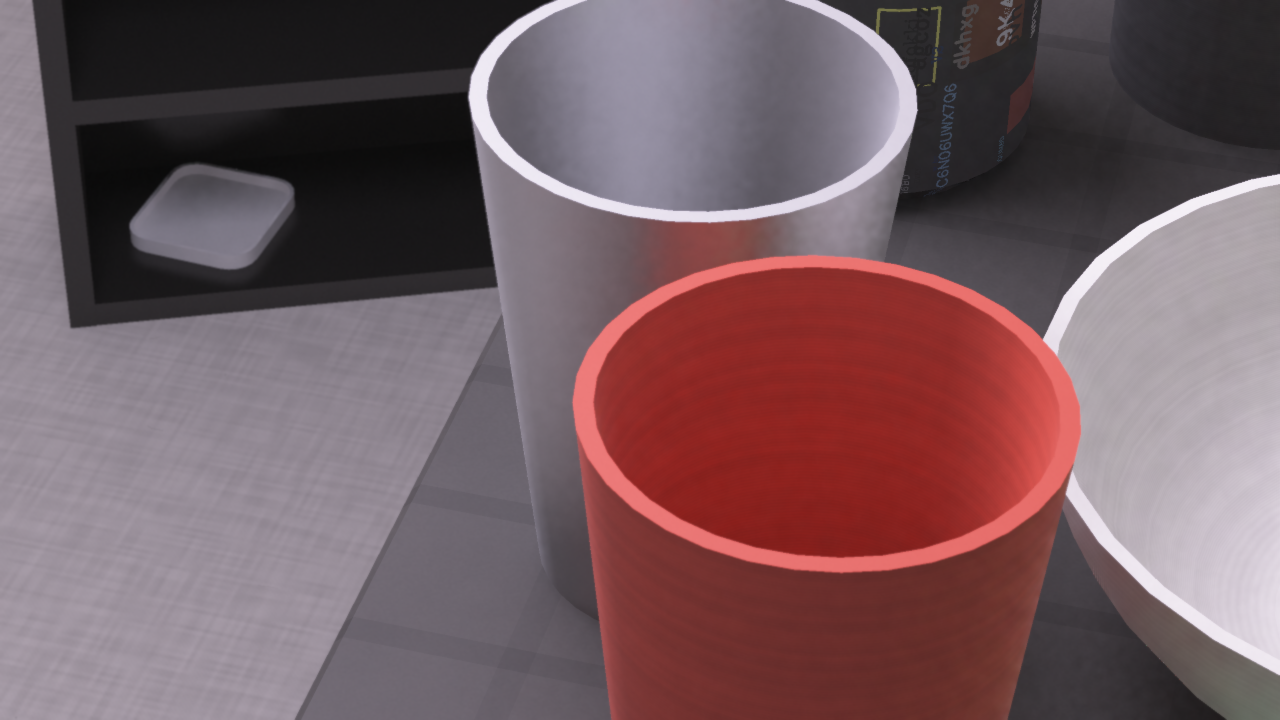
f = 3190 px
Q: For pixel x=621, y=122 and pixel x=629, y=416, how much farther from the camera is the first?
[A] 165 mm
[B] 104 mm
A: B
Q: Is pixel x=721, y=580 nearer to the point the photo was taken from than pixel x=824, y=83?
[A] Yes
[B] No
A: A
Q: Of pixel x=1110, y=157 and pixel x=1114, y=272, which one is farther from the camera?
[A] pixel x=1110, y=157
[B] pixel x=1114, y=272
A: A
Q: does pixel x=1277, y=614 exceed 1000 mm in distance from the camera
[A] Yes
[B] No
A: B
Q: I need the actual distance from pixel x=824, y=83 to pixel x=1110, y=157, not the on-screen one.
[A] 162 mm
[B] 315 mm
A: A
